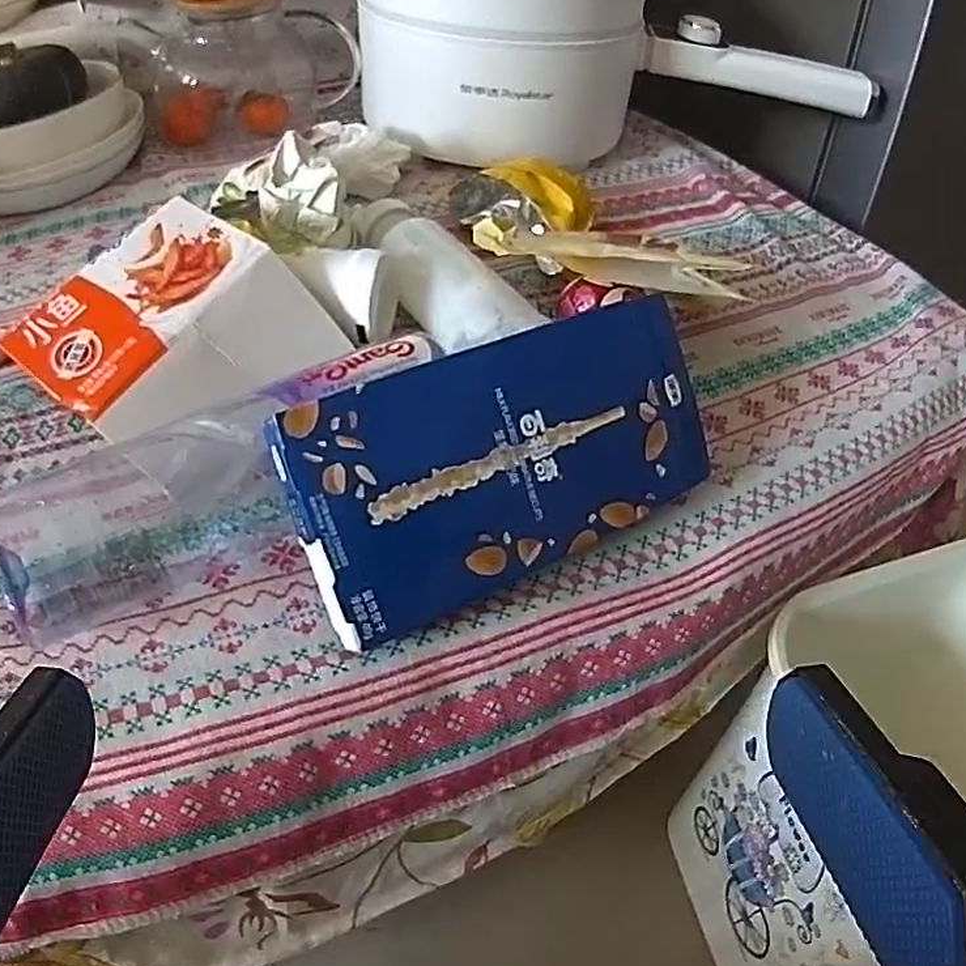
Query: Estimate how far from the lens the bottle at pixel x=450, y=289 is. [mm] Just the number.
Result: 408
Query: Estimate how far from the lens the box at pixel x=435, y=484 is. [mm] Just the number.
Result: 299
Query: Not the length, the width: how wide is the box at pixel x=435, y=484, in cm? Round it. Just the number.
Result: 9
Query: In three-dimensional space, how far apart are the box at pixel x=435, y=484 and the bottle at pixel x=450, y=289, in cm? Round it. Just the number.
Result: 14
